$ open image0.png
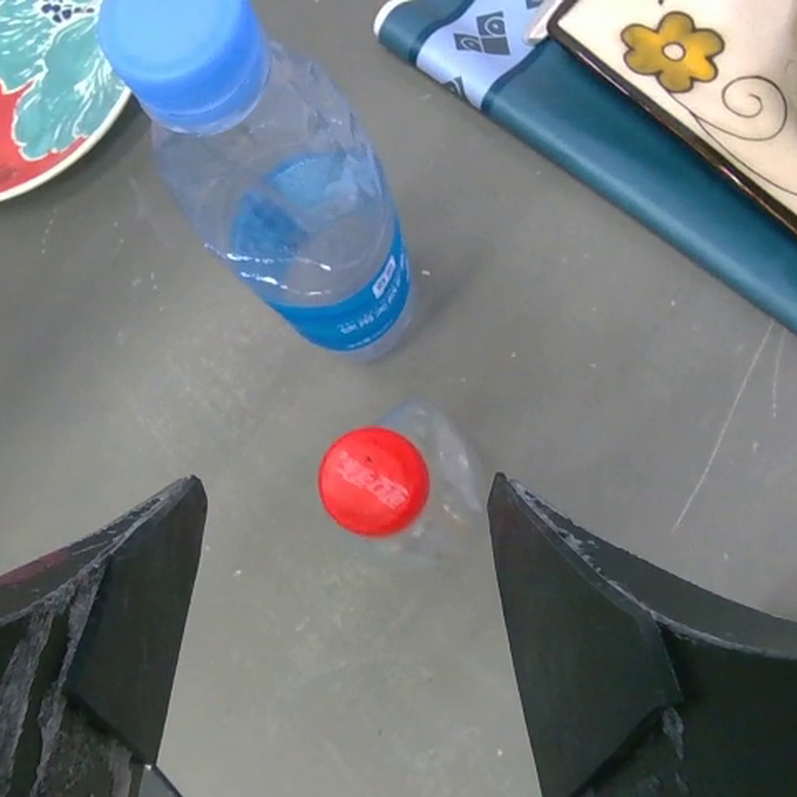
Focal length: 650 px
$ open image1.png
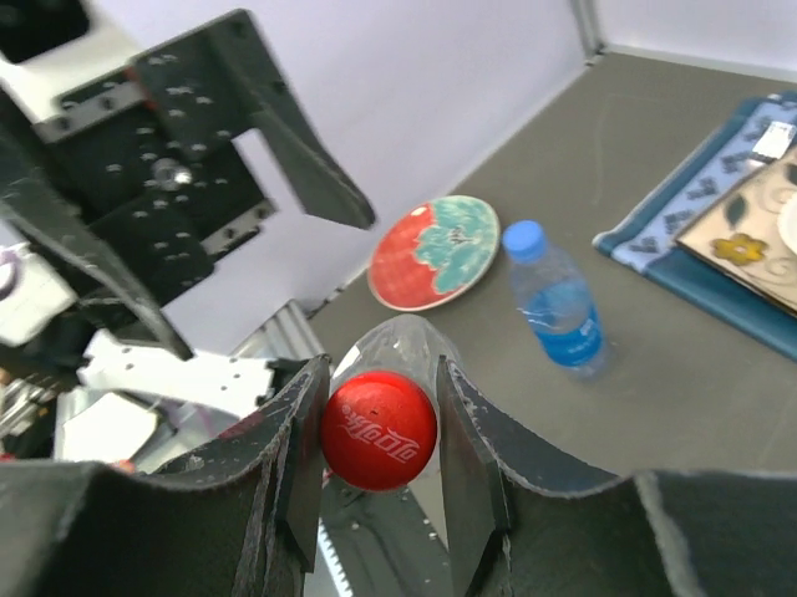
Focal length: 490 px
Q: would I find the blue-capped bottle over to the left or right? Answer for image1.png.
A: right
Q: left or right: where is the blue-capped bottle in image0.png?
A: left
